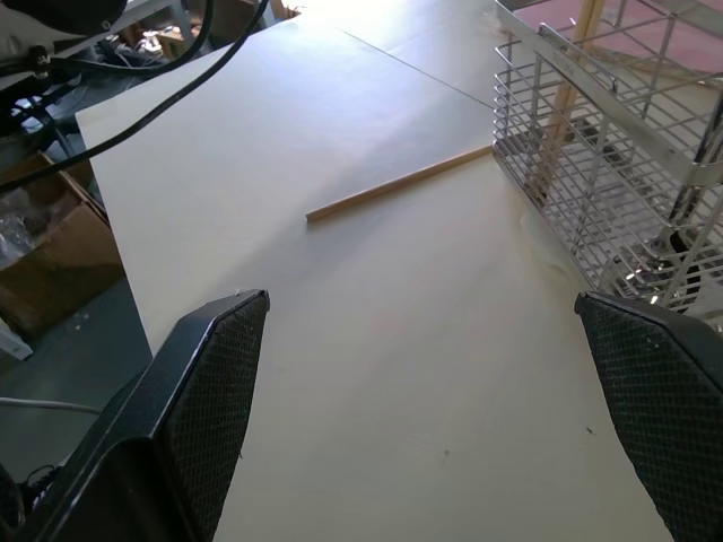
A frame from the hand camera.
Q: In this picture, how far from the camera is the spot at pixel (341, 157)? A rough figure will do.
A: 45 cm
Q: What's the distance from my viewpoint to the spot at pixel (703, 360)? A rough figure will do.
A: 6 cm
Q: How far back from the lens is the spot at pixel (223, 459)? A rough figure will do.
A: 7 cm
